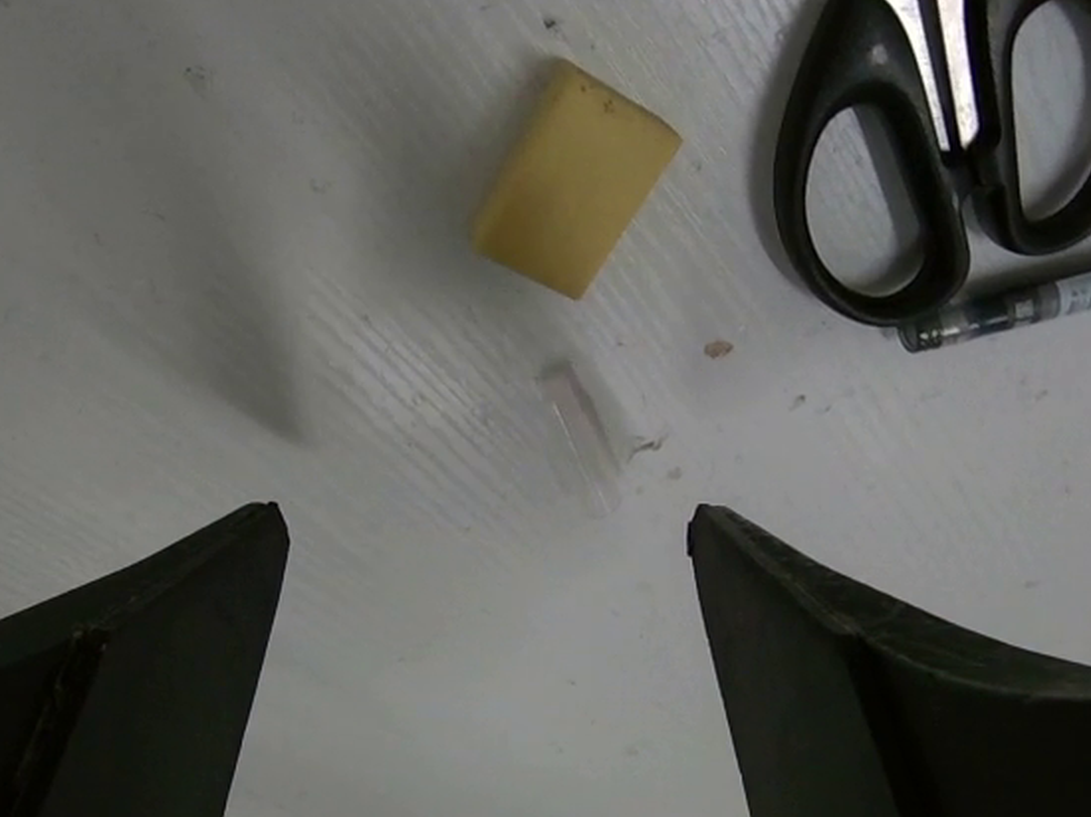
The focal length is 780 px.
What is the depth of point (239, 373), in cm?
15.1
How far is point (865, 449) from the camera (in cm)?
17.8
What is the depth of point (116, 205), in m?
0.130
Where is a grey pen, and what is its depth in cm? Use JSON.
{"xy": [1028, 306], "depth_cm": 15.0}
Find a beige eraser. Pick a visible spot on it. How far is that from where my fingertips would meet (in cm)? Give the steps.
Where the fingertips would meet: pixel (486, 512), depth ≈ 14.9 cm
Beige eraser: pixel (576, 177), depth ≈ 12.3 cm
Ahead = object depth - fingertip depth = 12.3 - 14.9 = -2.6 cm
Right of the fingertips ≈ 1.5 cm
Down from the fingertips ≈ -5.6 cm
Distance = √(ahead² + right² + down²) = √((-2.6)² + 1.5² + (-5.6)²) = 6.4 cm
